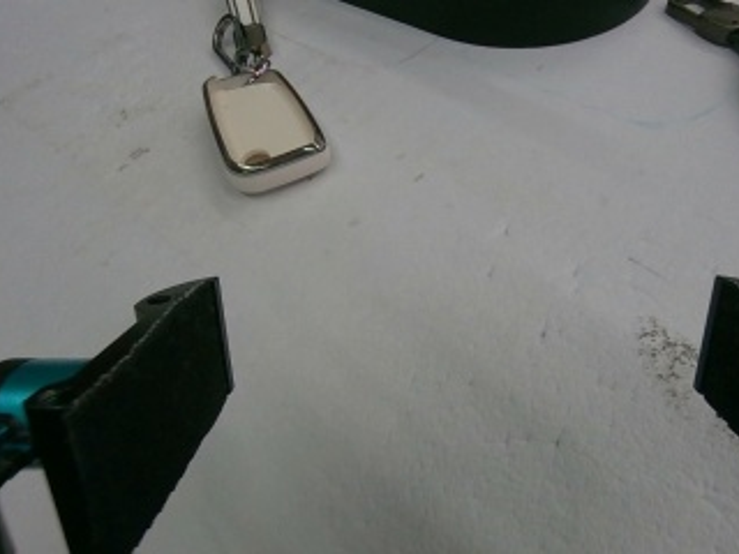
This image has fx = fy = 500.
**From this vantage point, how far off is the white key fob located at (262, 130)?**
Roughly 8.4 inches

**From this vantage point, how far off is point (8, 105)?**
Roughly 10.2 inches

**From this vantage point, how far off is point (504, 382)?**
Roughly 5.8 inches

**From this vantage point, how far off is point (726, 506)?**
Roughly 4.7 inches

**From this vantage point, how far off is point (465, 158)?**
Roughly 8.0 inches

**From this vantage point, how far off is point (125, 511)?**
Roughly 2.6 inches

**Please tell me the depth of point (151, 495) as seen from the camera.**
Roughly 2.8 inches

